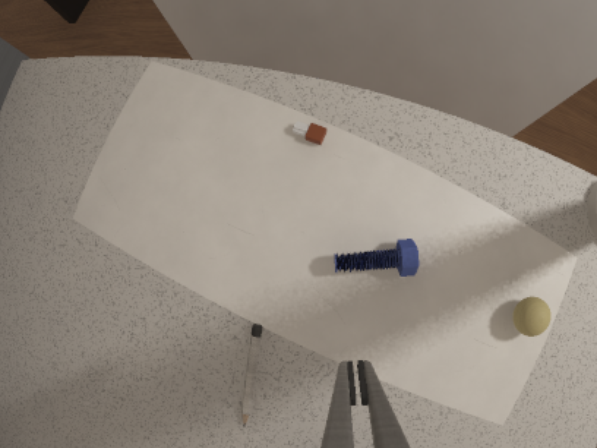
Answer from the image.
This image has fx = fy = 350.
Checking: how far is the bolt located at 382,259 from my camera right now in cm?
About 31.5 centimetres.
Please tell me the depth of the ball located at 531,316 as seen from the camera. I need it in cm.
About 27.7 centimetres.
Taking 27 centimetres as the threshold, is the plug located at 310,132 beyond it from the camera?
Yes.
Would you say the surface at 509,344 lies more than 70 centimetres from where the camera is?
No.
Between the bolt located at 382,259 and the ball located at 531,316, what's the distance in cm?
About 16.4 centimetres.
